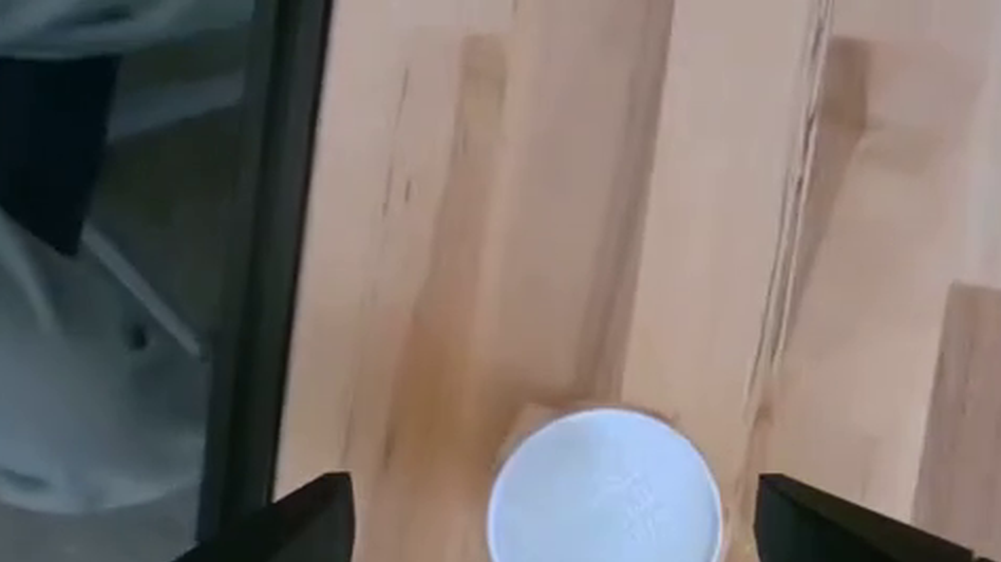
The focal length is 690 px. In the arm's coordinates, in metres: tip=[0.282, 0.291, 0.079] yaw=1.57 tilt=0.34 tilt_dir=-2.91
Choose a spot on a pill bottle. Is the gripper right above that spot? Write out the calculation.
Pill bottle: at (609, 525)
Spot straight below the gripper: (564, 476)
Error right in the image ≈ 0.009 m
Error up in the image ≈ -0.009 m
Image right, in the arm's axes = (cos(yaw), sin(yaw)) = (cos(1.57), sin(1.57)) = (0.001, 1.000)
Image up, in the arm's axes = (-sin(yaw), cos(yaw)) = (-1.000, 0.001)
Move = error right × image right + error up × image up = 0.009 × (0.001, 1.000) + (-0.009) × (-1.000, 0.001) = (0.009, 0.009) m
Goal = tip + move = (0.282, 0.291) + (0.009, 0.009) = (0.291, 0.300) m
Length of the move = √(0.009² + 0.009²) = 0.013 m
Lined up (within 0.02 m)? 0.013 < 0.02, so yes
